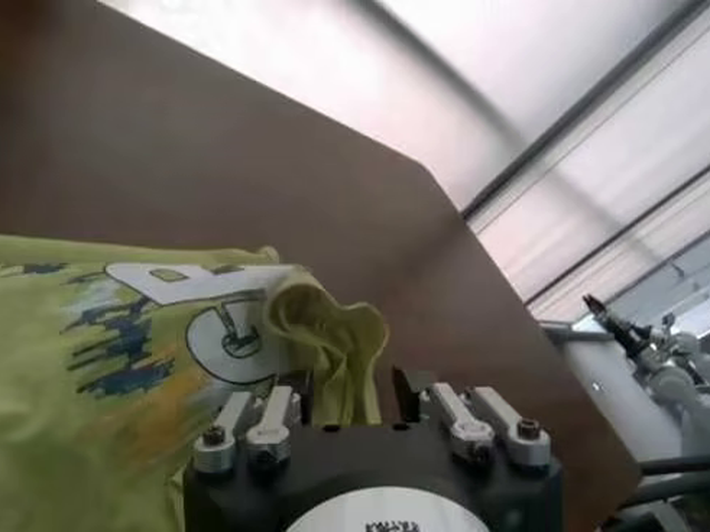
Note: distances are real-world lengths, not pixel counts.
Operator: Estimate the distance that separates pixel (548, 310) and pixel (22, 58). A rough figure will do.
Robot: 2413 millimeters.
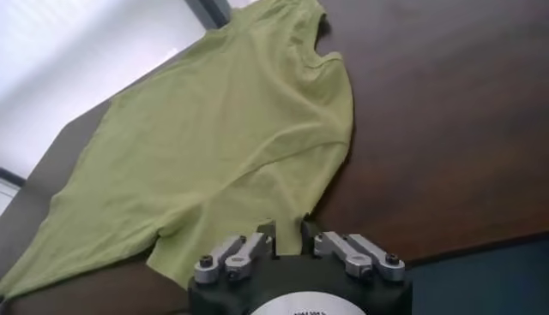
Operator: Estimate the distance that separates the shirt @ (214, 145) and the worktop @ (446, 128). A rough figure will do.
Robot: 253 millimeters.
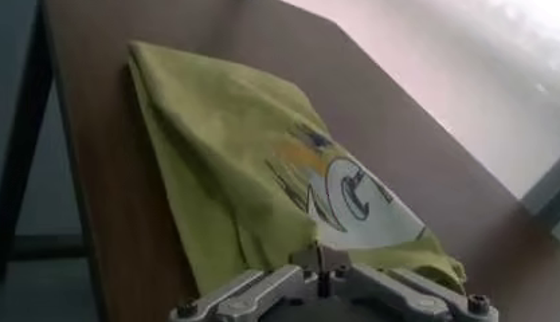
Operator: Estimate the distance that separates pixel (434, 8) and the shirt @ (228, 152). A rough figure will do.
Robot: 810 millimeters.
